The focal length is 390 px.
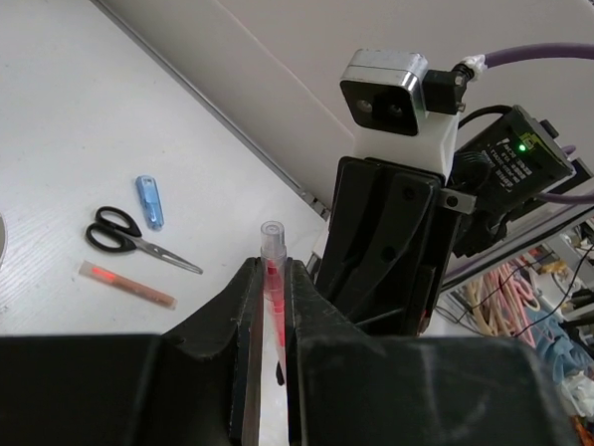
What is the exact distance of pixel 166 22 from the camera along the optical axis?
774 mm

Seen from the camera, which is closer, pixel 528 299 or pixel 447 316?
pixel 447 316

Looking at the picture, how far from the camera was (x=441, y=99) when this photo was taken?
19.8 cm

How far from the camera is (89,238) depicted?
460mm

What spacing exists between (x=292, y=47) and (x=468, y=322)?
0.745 m

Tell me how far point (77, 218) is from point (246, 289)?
1.454 feet

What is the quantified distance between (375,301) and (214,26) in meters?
0.710

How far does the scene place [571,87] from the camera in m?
0.621

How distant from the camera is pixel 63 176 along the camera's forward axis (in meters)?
0.488

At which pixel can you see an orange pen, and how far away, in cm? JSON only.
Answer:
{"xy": [125, 287], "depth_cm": 45.7}

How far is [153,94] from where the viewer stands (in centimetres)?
69.0

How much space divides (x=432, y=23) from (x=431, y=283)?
0.571 meters

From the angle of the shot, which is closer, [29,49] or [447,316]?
[29,49]

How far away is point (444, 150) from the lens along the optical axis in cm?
21.3

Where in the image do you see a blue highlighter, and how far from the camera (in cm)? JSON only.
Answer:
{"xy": [148, 201], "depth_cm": 53.7}

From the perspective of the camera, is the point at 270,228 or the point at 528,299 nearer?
the point at 270,228

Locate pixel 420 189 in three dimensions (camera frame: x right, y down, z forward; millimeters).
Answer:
(62, -17, 197)

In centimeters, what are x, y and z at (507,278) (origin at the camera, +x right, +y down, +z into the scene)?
(60.6, 15.9, 111.7)

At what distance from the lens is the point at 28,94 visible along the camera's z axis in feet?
1.720
